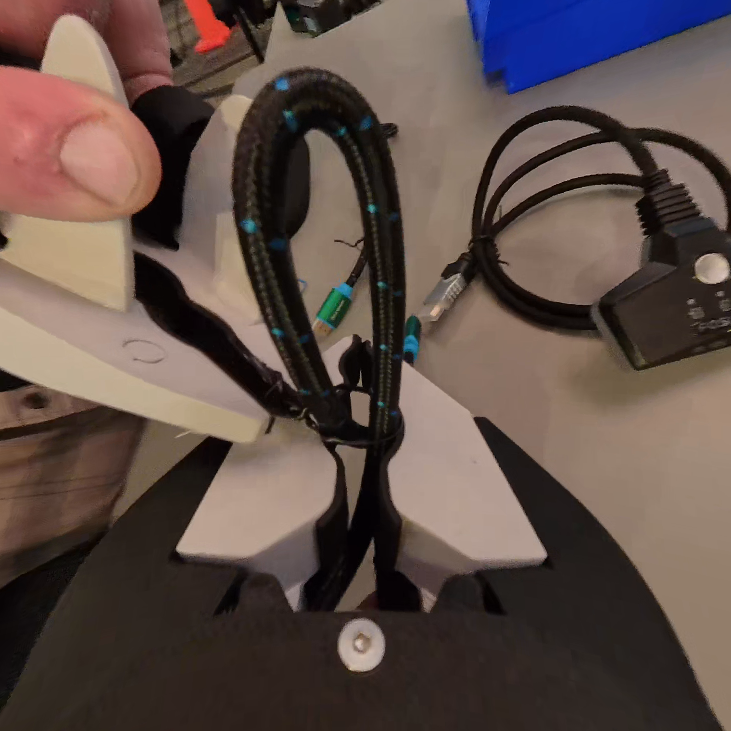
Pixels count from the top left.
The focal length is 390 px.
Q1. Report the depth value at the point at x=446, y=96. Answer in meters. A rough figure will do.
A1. Roughly 0.39m.

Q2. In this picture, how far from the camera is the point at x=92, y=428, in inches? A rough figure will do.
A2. Roughly 11in.

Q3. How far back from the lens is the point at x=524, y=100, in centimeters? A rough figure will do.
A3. Roughly 35cm.

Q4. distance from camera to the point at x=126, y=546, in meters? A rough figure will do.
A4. Roughly 0.06m.

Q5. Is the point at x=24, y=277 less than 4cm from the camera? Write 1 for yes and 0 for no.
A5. 0

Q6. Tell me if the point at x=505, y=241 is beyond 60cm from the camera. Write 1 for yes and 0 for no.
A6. 0

